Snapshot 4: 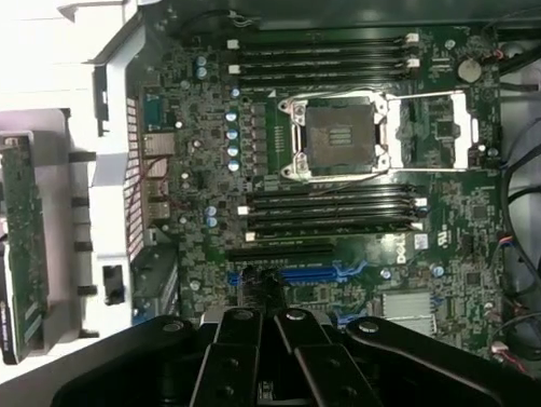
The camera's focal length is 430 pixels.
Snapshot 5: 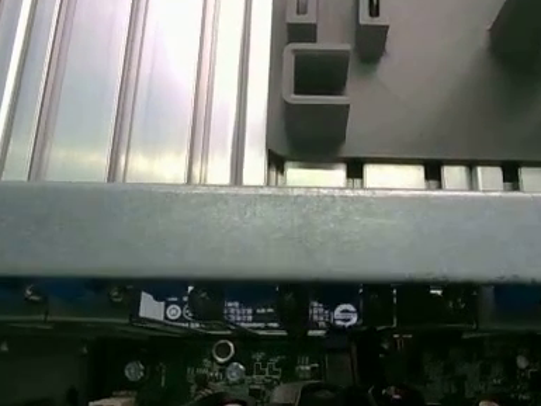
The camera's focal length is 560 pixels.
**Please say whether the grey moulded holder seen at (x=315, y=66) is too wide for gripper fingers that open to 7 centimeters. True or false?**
false

